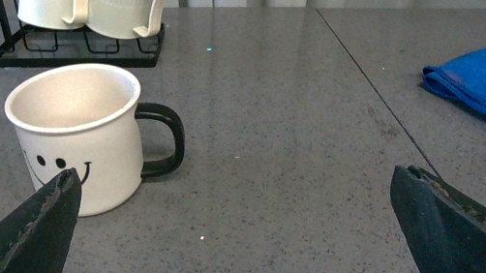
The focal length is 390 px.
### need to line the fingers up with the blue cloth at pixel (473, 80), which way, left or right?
right

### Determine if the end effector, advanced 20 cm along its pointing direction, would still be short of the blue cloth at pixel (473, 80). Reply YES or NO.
YES

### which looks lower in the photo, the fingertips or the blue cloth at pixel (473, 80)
the fingertips

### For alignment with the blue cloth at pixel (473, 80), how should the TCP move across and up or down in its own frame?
28.4 cm to the right; 12.2 cm down

